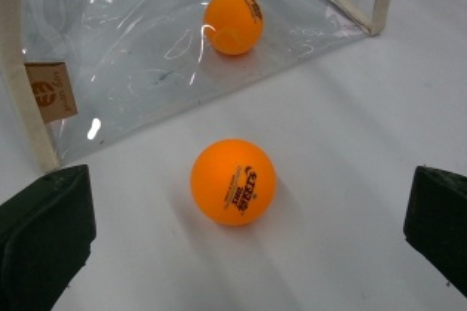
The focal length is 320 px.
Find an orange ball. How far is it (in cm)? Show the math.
Position in the image: (234, 178)
Opposite edges: (190, 182), (275, 182)
Apparent size = 275 - 190 = 85 px
Actual size ~ 3.8 cm
Depth = focal length * actual size / apparent size = 320 * 3.8 / 85 = 14.3 cm
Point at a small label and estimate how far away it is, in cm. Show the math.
Position in the image: (48, 77)
Opposite edges: (44, 62), (59, 119)
Apparent size = sqrt((59 - 44)**2 + (119 - 62)**2) = 59 px
Actual size ~ 3.1 cm
Depth = focal length * actual size / apparent size = 320 * 3.1 / 59 = 16.8 cm
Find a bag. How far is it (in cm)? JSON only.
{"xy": [103, 34], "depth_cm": 24.2}
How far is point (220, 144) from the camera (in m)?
0.15
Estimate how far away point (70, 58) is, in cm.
22.8
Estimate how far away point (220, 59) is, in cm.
22.6
